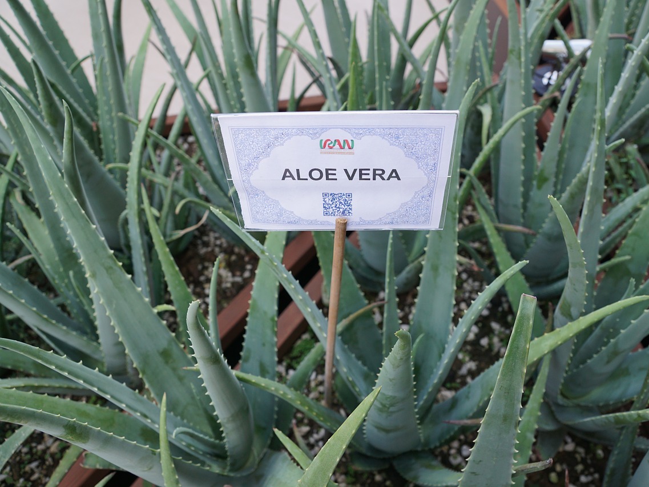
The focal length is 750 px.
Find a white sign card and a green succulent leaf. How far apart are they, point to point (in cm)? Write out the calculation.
White sign card: at (339, 167), depth ≈ 62.2 cm
Green succulent leaf: at (263, 341), depth ≈ 80.7 cm
Offset in the image plane ≈ 18.9 cm
Depth offset = 80.7 - 62.2 = 18.5 cm
Distance = √(offset in the image plane² + depth offset²) = √(18.9² + 18.5²) = 26.4 cm
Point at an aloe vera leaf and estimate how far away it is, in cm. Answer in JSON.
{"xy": [123, 299], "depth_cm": 69.8}
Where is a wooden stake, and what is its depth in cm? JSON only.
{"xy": [333, 305], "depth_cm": 69.2}
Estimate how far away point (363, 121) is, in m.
0.593
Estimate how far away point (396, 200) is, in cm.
64.7
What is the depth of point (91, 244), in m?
0.671
